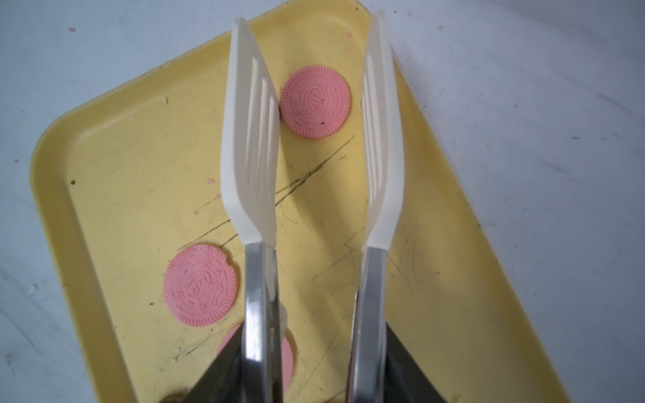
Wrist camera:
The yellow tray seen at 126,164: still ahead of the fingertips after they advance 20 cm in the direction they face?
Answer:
no
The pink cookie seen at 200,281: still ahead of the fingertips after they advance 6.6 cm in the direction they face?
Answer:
no
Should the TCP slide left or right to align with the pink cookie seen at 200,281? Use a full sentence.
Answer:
Relative to my fingers, the pink cookie seen at 200,281 is on my left.
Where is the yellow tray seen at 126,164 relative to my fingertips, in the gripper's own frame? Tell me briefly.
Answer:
Go 11.9 cm left, 4.4 cm up and 7.3 cm forward.
